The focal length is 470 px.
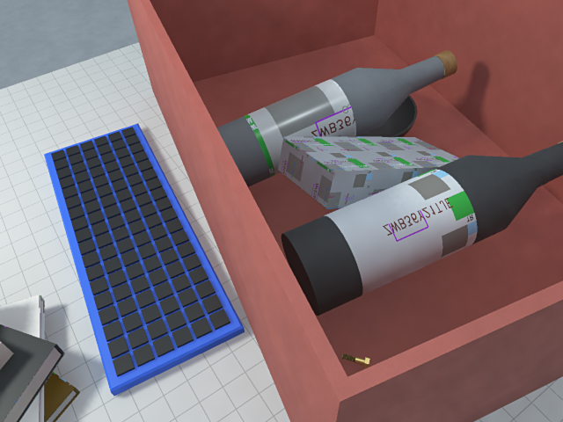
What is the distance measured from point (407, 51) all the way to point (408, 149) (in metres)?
0.311

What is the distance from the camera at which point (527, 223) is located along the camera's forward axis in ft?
1.750

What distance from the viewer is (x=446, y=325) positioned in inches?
17.90

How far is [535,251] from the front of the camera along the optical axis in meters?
0.508

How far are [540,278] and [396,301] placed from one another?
15.5 centimetres

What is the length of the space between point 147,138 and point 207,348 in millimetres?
338

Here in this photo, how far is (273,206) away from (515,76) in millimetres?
327

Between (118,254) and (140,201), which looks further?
(140,201)

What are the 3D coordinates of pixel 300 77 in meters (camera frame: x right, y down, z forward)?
(0.030, -0.211, 0.739)

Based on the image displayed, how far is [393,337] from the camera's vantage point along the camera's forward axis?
1.472 feet

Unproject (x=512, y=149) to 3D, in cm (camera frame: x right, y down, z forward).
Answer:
(29.5, -7.9, 59.8)

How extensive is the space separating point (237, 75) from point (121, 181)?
11.00 inches

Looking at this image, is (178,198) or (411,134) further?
(411,134)

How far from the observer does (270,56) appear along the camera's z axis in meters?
0.764

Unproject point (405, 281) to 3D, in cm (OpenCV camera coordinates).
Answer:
(12.9, 7.4, 48.9)

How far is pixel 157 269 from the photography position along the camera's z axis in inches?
19.51

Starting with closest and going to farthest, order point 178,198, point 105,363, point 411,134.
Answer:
point 105,363 < point 178,198 < point 411,134

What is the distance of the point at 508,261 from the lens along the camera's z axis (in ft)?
1.643

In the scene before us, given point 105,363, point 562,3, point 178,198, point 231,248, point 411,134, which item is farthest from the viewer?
point 411,134

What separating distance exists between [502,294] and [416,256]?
6.04 inches

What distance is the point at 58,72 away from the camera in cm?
77.7

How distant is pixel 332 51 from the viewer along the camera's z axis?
787 millimetres
